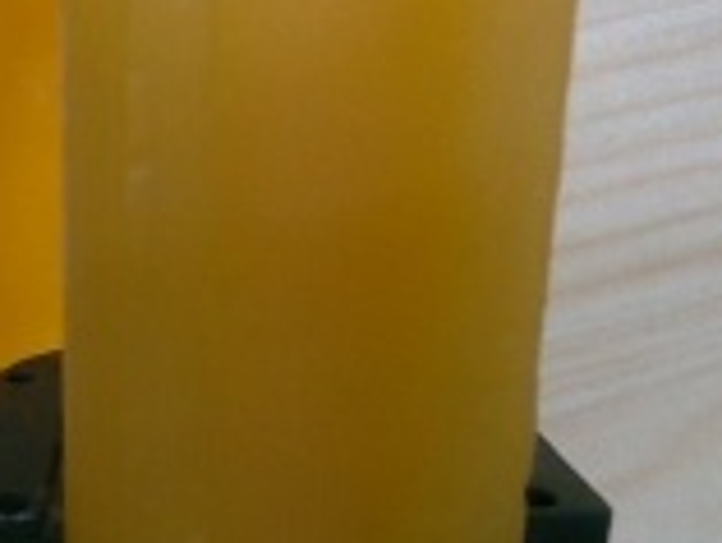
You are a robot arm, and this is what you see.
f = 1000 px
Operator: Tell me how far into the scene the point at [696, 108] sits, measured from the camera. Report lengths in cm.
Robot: Approximately 20.0cm.
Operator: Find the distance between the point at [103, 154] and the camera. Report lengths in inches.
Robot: Approximately 2.4in.
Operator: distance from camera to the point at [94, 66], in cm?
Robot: Approximately 6.1cm.
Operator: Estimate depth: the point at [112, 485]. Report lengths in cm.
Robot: Approximately 6.5cm.
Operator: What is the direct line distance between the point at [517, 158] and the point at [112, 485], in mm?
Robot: Approximately 33mm.
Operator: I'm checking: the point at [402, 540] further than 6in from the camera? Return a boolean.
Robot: False
